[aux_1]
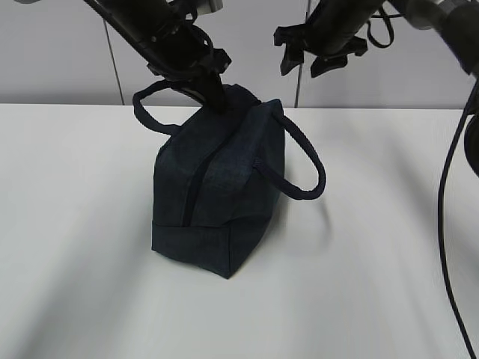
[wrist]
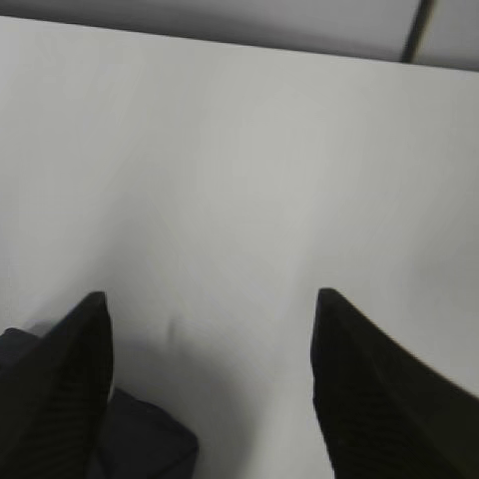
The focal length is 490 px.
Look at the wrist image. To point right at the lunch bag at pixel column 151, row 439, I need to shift 2.7 centimetres left and 12.4 centimetres down.
